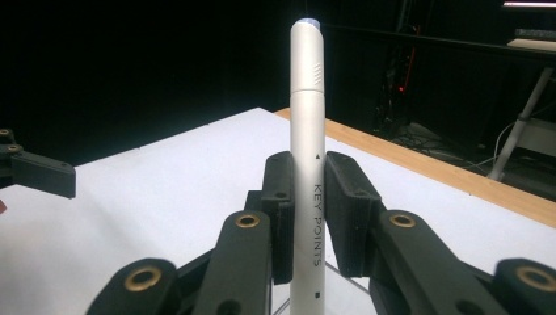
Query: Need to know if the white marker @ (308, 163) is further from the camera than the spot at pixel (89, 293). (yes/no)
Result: No
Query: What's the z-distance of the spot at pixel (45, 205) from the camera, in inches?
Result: About 12.6 in
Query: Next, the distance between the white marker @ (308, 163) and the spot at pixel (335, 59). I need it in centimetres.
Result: About 161.2 cm
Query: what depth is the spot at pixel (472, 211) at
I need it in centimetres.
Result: About 32.9 cm
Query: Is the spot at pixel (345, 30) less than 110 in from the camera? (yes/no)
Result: Yes
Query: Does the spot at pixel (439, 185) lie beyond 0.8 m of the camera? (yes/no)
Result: No
